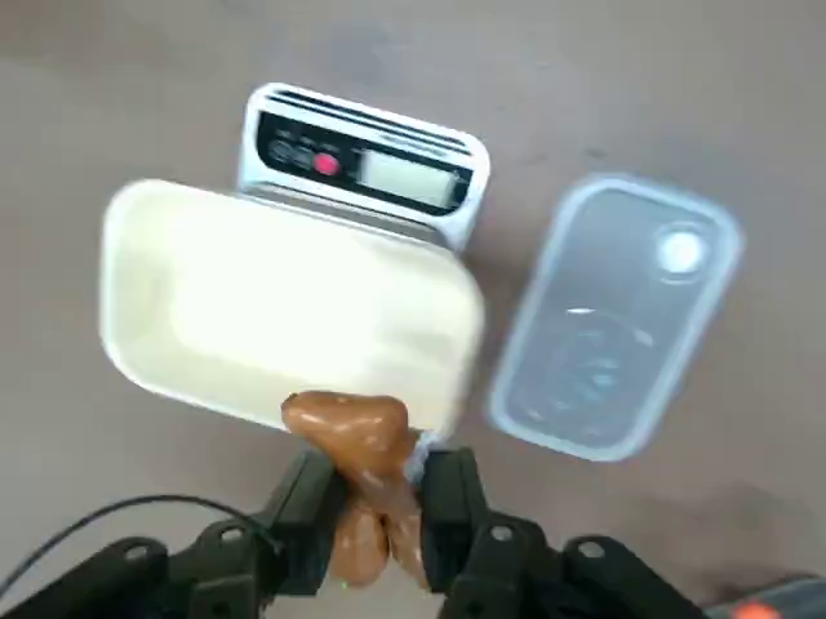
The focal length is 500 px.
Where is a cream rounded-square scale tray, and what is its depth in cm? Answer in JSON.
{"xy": [241, 303], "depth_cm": 32.1}
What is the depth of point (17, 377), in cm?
40.5
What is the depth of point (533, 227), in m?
0.320
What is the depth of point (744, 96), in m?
0.284
